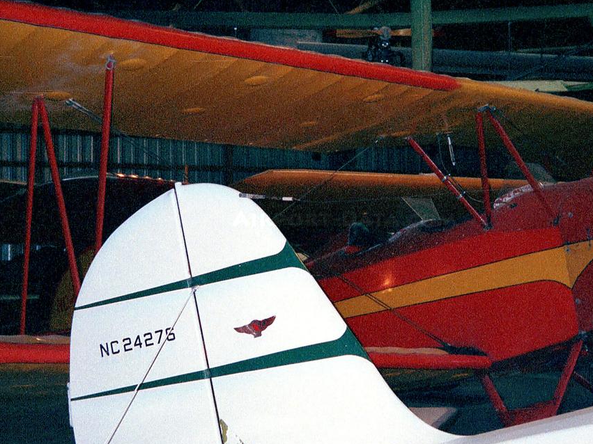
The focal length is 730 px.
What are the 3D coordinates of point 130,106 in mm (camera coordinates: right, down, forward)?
(-939, -661, 4242)

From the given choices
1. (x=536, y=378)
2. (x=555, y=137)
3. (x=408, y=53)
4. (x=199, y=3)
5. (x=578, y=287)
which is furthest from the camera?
(x=199, y=3)

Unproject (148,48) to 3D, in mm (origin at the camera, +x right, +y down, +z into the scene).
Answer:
(-689, -817, 3475)

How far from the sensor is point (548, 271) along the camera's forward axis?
12.6ft

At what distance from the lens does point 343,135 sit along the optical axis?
4964 mm

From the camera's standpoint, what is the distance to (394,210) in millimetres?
8923

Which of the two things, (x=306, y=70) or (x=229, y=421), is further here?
(x=306, y=70)

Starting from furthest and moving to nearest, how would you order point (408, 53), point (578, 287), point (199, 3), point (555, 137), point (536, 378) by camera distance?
1. point (199, 3)
2. point (536, 378)
3. point (408, 53)
4. point (555, 137)
5. point (578, 287)

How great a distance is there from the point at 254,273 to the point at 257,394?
1.18 feet

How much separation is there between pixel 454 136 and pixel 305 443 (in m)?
3.66

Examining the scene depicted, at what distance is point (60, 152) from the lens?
50.7 ft

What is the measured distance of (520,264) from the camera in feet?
12.9

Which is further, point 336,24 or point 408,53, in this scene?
point 336,24

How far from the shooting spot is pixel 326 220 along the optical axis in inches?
331

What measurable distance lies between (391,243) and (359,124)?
2.63ft

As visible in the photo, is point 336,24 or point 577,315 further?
point 336,24

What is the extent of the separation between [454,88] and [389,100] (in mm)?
388

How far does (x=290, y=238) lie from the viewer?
31.0 feet

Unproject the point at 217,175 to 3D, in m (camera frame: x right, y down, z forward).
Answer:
(-1.75, -1.06, 16.56)

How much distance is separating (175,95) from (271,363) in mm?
2275

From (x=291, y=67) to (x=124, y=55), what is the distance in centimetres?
83

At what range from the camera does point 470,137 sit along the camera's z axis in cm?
532

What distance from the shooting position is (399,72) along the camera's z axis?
159 inches
